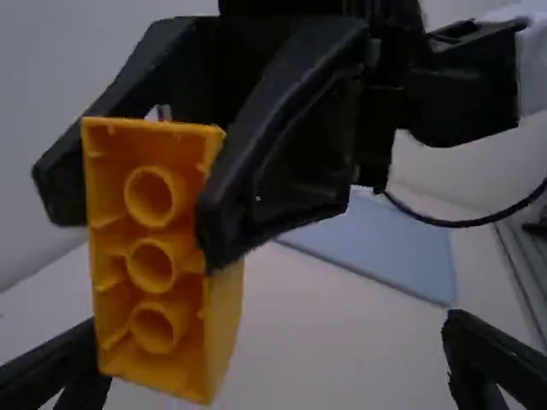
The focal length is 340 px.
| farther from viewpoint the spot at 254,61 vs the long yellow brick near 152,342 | spot at 254,61 |
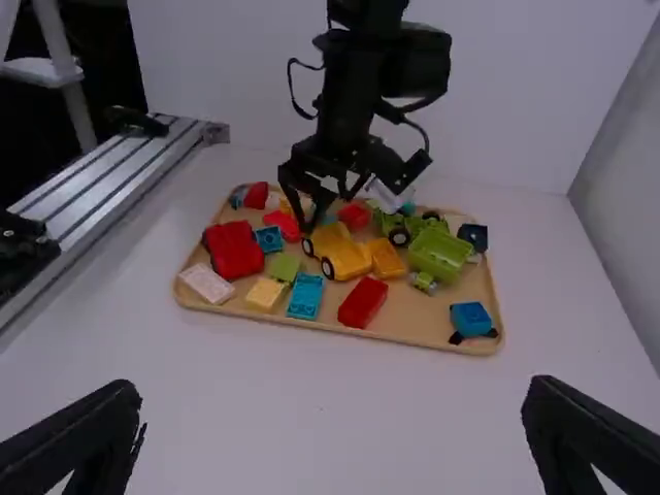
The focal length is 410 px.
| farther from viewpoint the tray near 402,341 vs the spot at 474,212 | spot at 474,212 |
